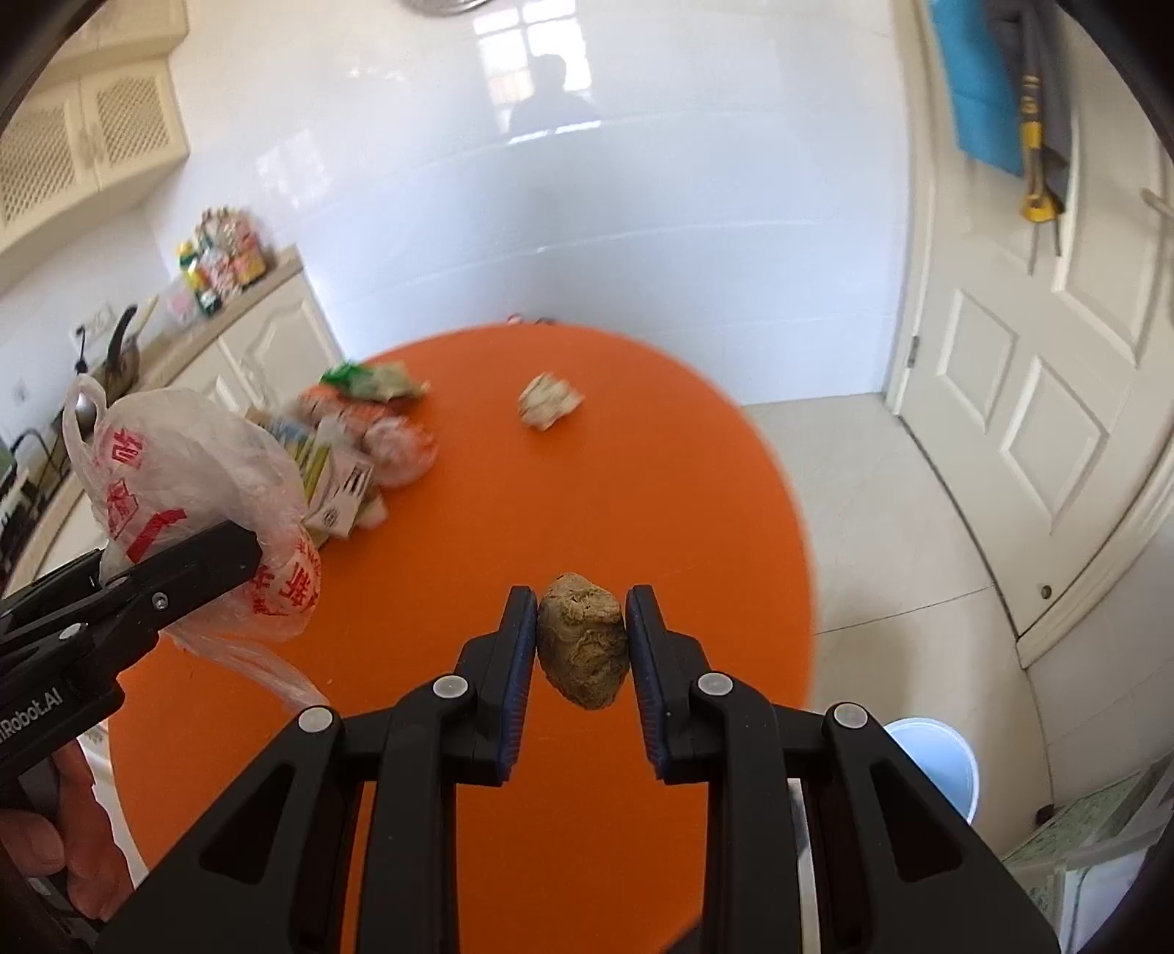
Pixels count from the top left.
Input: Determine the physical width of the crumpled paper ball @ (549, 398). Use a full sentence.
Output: The real width of the crumpled paper ball @ (549, 398) is roughly 4.0 centimeters.
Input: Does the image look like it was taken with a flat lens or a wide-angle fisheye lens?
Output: A wide-angle fisheye lens
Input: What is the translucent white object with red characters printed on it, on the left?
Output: It is a plastic bag.
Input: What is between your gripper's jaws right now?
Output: A brown, rough-looking lump
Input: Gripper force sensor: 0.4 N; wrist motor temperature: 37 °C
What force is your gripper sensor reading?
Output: The gripper force sensor reads 0.4 N.
